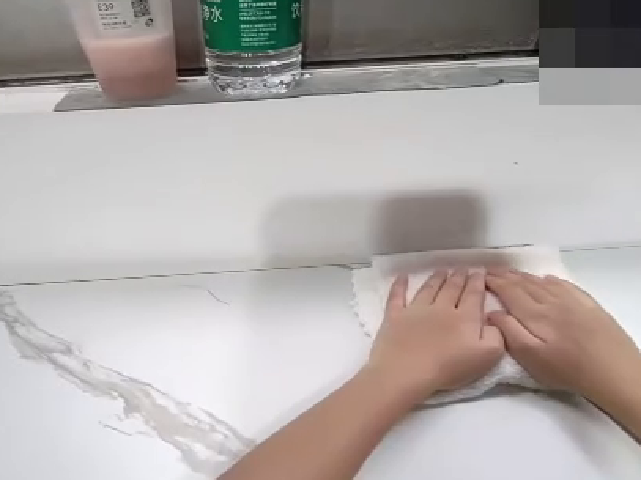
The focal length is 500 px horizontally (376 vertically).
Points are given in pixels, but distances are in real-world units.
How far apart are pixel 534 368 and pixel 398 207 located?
0.206 metres

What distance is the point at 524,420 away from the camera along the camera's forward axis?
1.091ft

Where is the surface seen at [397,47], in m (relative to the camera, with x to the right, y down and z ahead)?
(0.058, -0.198, 0.475)

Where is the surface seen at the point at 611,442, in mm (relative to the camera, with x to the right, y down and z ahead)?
(187, 173, 320)

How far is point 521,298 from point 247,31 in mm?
296

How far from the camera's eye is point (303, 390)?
0.341 m

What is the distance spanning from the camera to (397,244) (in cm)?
48.6

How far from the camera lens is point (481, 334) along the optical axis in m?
0.355

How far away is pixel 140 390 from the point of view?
1.093 ft

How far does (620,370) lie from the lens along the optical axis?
318mm

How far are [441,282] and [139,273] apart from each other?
0.289 m

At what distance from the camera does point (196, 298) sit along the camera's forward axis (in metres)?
0.433

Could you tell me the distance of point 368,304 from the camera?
416mm

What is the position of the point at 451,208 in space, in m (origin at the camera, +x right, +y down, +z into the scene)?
(0.111, -0.031, 0.473)

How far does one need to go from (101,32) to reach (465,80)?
0.240m

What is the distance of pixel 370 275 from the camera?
43.9 centimetres
